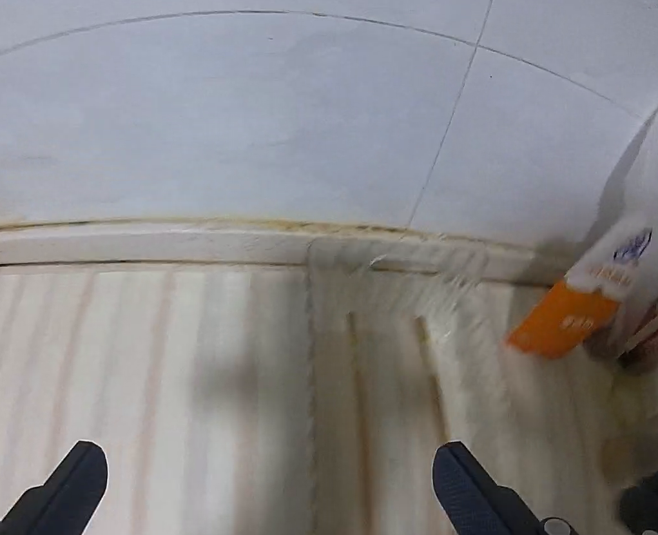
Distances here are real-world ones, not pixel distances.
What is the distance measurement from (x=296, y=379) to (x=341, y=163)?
17.5 cm

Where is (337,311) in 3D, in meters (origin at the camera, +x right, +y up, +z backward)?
(0.008, -0.039, -0.352)

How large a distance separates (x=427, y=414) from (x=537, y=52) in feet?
0.95

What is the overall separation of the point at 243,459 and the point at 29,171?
0.30 m

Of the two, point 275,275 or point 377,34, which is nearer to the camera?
point 377,34

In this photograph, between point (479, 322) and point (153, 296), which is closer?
point (153, 296)

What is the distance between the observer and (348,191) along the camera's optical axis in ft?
1.06

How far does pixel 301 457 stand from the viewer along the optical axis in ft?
0.89

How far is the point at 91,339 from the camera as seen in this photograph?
29.8 centimetres

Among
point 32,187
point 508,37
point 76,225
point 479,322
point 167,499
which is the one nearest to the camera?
point 508,37

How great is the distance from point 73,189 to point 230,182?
0.14 metres

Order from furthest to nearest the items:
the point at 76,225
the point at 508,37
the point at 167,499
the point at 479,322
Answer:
the point at 479,322 → the point at 76,225 → the point at 167,499 → the point at 508,37

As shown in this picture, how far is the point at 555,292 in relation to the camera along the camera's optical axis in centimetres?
29.3

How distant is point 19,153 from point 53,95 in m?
0.07

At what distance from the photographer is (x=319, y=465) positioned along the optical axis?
0.27m

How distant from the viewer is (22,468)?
0.707ft

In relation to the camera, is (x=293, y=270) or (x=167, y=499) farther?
(x=293, y=270)

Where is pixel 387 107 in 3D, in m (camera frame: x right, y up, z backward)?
(0.043, 0.111, -0.258)

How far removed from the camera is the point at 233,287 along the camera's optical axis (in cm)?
35.4

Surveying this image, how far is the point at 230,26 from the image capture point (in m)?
0.20

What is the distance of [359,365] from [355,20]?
0.26m

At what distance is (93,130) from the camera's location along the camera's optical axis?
24.4 cm

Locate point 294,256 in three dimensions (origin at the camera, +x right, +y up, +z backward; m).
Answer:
(-0.032, 0.010, -0.366)
